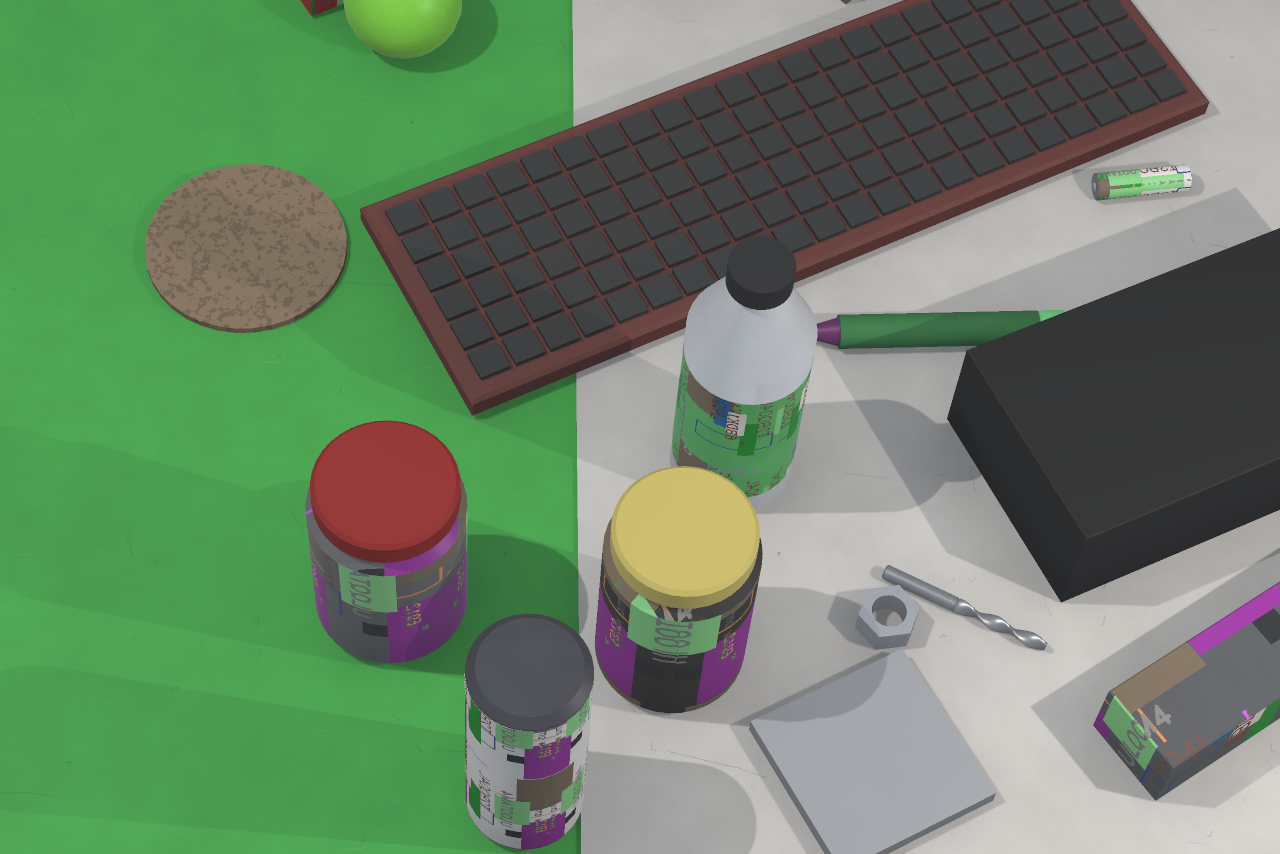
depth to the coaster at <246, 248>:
136 cm
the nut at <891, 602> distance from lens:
127 cm
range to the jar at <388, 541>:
115 cm
